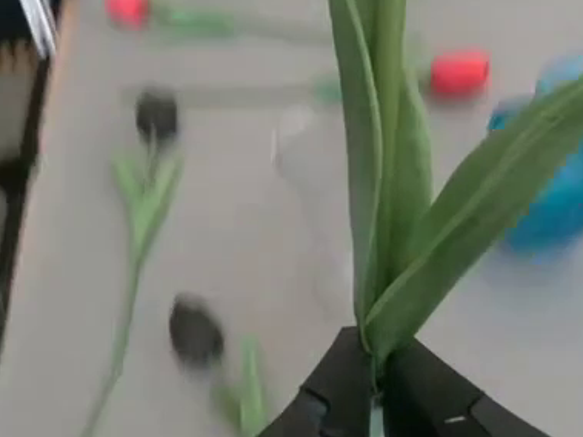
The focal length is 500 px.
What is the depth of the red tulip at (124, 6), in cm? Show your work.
Real size: about 4.4 cm
Edge pixels: (106, 6), (148, 6)
Size in pixels = 148 - 106 = 42 px
Distance from the camera = focal length * real size / size in pixels = 500 * 4.4 / 42 = 52.4 cm
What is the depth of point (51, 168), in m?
0.440
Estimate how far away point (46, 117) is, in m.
0.469
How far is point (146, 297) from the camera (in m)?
0.370
